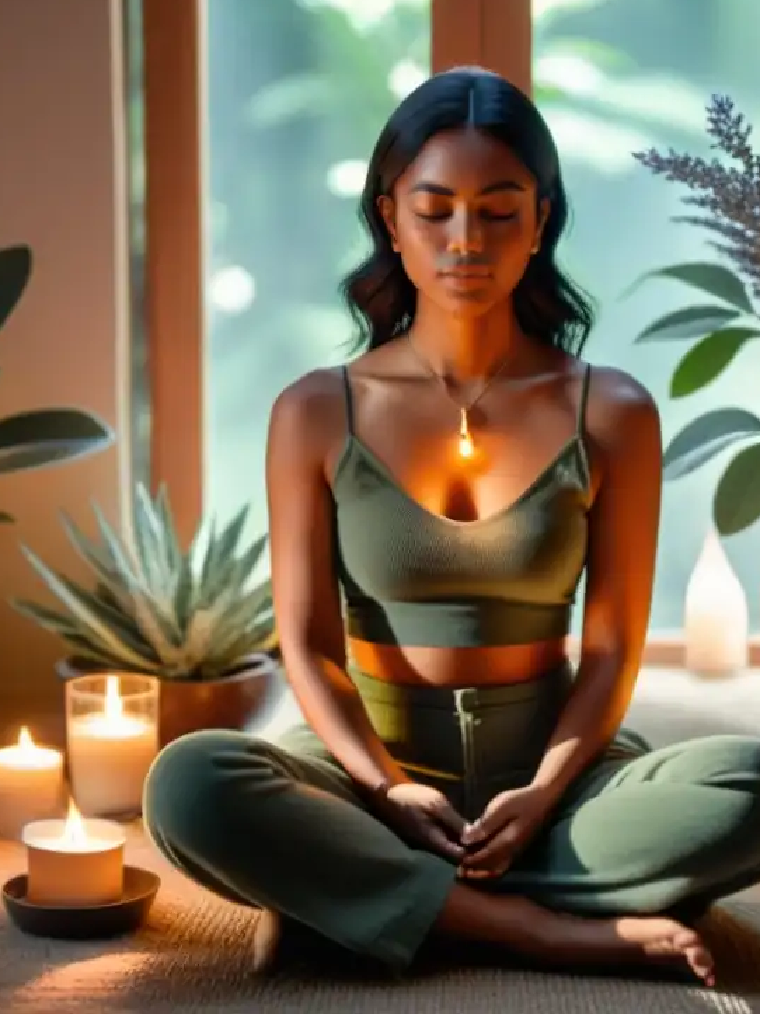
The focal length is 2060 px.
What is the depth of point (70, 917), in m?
2.143
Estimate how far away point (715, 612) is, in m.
3.213
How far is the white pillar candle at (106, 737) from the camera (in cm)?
255.1
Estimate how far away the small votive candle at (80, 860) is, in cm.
214.8
